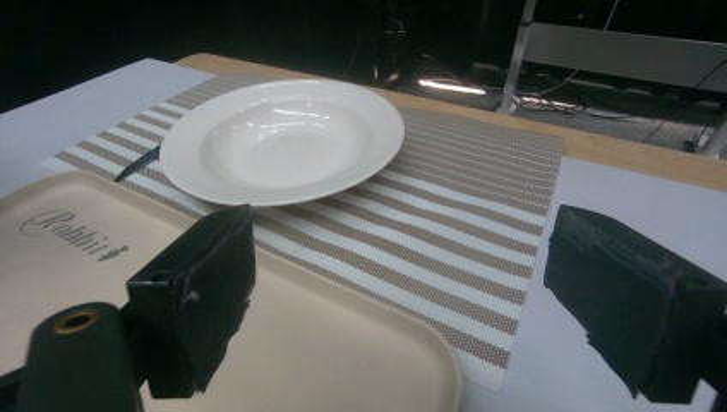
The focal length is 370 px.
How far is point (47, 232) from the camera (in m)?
0.289
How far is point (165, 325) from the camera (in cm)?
6.1
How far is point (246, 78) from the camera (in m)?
0.519
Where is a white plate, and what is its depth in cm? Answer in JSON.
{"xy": [283, 141], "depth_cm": 37.4}
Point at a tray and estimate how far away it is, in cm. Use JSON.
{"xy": [330, 352], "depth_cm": 21.1}
